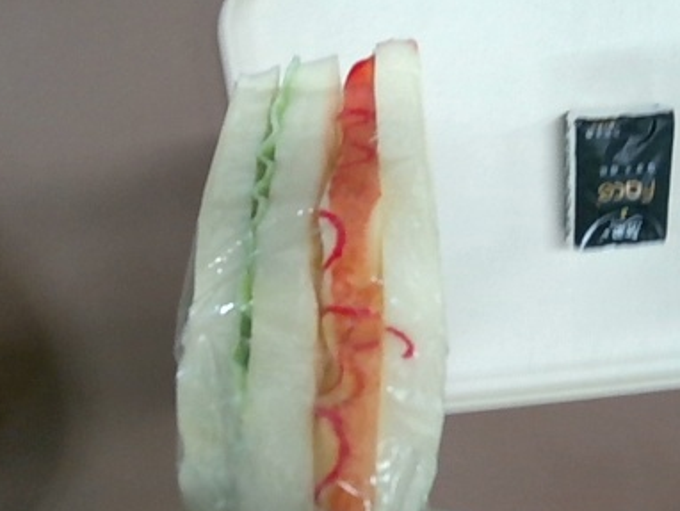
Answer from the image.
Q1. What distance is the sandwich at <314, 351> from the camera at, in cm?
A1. 11.3cm

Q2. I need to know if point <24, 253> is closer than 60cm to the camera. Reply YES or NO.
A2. YES

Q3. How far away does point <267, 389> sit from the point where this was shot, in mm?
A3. 112mm

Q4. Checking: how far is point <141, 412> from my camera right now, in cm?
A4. 45.8cm

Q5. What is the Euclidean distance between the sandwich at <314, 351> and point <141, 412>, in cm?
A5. 37.6cm

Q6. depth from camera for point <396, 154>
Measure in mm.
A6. 137mm

